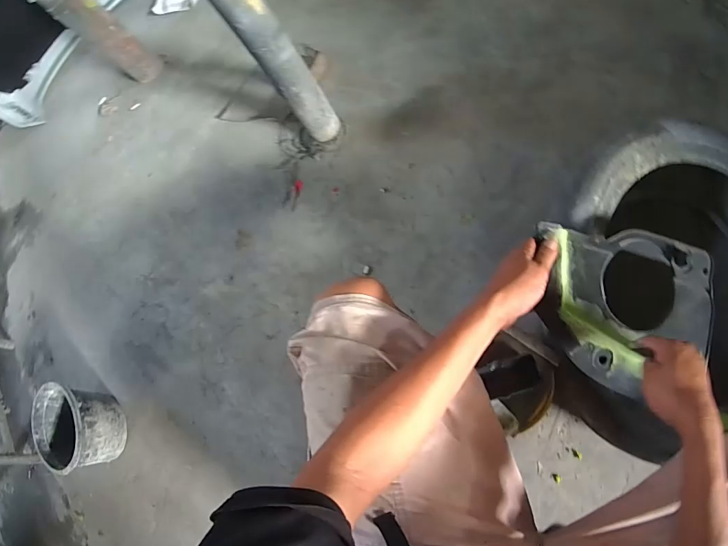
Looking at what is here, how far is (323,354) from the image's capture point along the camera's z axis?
18.90 inches

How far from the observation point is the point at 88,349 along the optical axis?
1019 millimetres

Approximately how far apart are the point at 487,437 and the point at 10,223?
190.9 cm

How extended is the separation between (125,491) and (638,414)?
3.728ft

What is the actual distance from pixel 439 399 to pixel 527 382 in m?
0.18

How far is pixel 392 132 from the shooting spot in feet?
3.01

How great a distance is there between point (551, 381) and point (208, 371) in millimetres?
708

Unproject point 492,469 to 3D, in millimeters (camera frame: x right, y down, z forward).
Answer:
(159, 234, 456)

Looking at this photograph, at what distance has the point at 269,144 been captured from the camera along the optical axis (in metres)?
1.00

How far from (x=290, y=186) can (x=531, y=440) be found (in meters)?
0.74

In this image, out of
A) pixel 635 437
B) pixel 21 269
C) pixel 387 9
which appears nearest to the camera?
pixel 635 437

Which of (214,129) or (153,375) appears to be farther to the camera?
(214,129)

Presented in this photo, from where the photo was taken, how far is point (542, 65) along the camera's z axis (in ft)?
2.81

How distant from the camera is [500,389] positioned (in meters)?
0.55

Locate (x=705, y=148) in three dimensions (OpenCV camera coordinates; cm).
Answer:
(59.5, -21.2, 53.1)

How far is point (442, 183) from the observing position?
85.3 centimetres

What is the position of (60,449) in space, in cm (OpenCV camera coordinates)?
(-73.2, 43.7, 77.5)

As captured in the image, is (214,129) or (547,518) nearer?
(547,518)

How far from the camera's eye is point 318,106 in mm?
807

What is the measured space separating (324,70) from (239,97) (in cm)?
25.9

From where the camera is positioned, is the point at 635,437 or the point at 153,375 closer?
the point at 635,437

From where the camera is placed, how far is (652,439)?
1.514 feet

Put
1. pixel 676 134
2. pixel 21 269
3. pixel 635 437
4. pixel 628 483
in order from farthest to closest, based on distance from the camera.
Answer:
pixel 21 269
pixel 628 483
pixel 676 134
pixel 635 437
